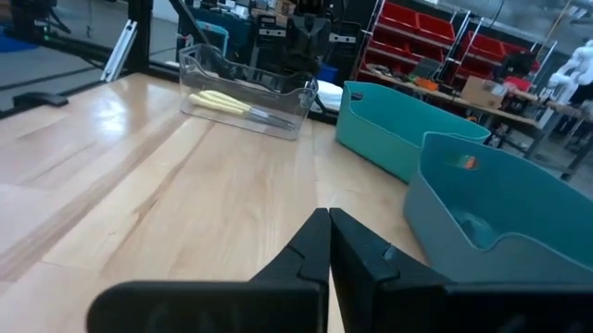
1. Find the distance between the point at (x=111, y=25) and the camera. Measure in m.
Somewhere near 3.432 m.
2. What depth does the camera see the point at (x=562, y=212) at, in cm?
Close to 37.0 cm.
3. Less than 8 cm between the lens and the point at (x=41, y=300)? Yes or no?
No.
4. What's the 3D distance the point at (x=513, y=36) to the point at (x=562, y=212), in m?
Looks like 4.467 m.
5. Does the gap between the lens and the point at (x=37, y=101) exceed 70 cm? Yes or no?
No.
